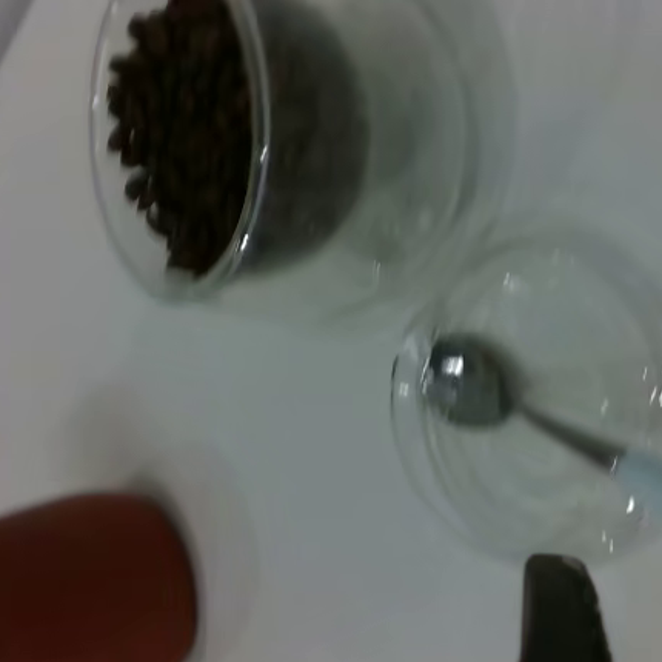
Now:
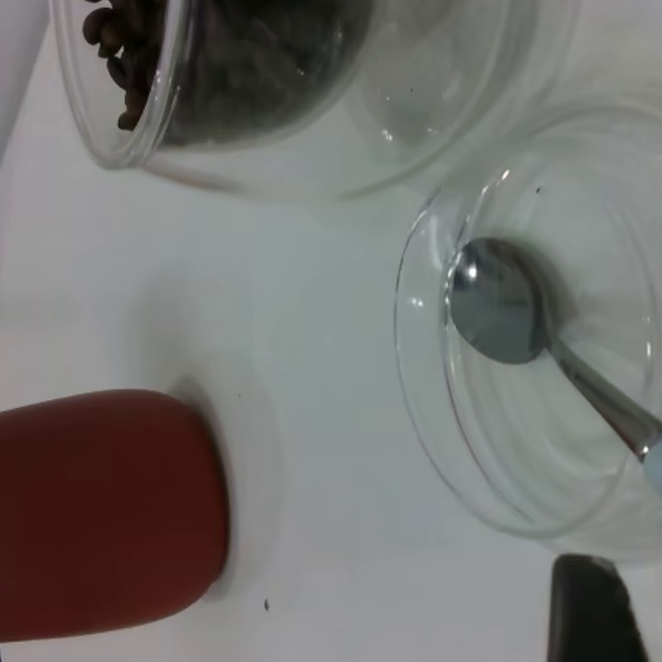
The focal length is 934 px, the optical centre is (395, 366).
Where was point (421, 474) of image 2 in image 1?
[402, 525]
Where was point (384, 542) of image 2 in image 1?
[369, 588]
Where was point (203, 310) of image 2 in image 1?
[161, 415]
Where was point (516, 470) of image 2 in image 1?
[489, 507]
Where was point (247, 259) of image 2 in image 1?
[210, 367]
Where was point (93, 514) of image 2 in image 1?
[85, 605]
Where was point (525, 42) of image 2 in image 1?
[472, 196]
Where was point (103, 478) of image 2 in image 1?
[90, 571]
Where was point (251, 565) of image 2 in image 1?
[225, 638]
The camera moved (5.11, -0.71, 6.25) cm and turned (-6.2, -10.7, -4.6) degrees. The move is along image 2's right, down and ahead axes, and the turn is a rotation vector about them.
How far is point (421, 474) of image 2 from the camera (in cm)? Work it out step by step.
Match in image 1: (402, 525)
Lens distortion: small
Corrected for the turn = (402, 525) rotated by (6.2, 10.7, 4.6) degrees = (569, 431)
Shift in x = 569 − 421 = 148 px
Pixels from centre = 569 − 395 = 174 px
Depth = (focal length × move right − pixels from centre × move ahead) / shift = (934 × 5.11 − 174 × 6.25) / 148 = (4772.74 − 1087.5) / 148 = 3685.24 / 148 = 24.9 cm
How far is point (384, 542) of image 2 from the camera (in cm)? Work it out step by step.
Match in image 1: (369, 588)
Lens distortion: small
Corrected for the turn = (369, 588) rotated by (6.2, 10.7, 4.6) degrees = (530, 489)
Shift in x = 530 − 384 = 146 px
Pixels from centre = 530 − 395 = 135 px
Depth = (focal length × move right − pixels from centre × move ahead) / shift = (934 × 5.11 − 135 × 6.25) / 146 = (4772.74 − 843.75) / 146 = 3928.99 / 146 = 26.9 cm
